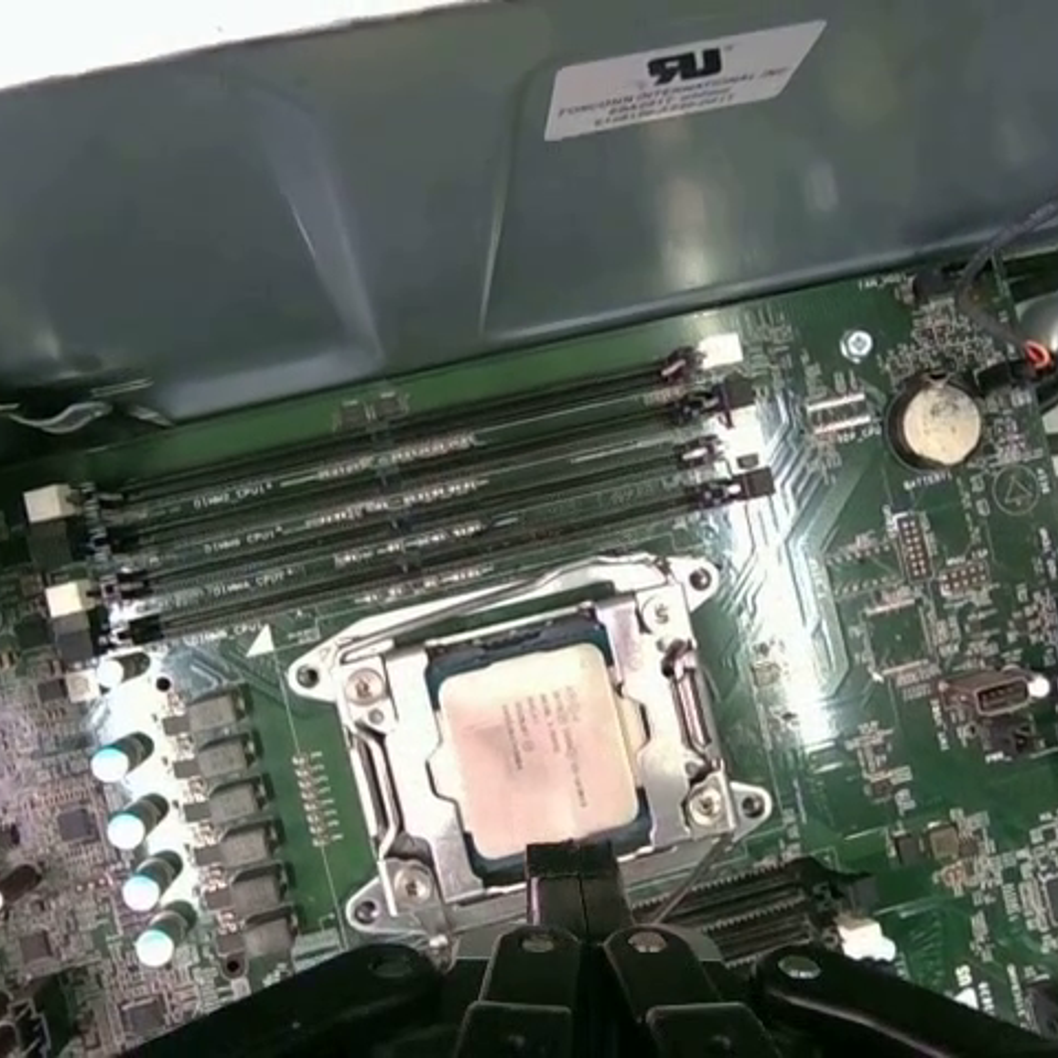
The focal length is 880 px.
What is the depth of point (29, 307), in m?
0.123
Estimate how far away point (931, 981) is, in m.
0.212
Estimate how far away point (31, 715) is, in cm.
19.5
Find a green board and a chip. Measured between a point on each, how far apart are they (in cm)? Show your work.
Green board: at (887, 578), depth ~ 21.4 cm
Chip: at (534, 732), depth ~ 19.7 cm
Offset in the image plane ~ 9.3 cm
Depth offset = 21.4 - 19.7 = 1.7 cm
Straight-line distance = sqrt(offset in the image plane**2 + depth offset**2) = sqrt(9.3**2 + 1.7**2) = 9.5 cm
